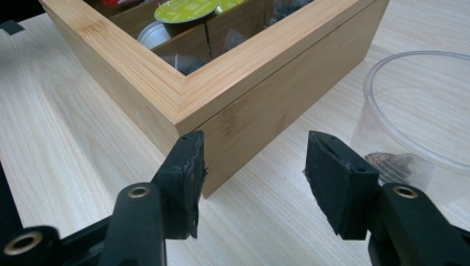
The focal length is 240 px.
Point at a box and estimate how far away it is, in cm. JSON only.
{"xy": [238, 100], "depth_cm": 13.5}
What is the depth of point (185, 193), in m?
0.071
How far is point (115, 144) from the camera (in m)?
0.214
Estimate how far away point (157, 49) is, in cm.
17.0
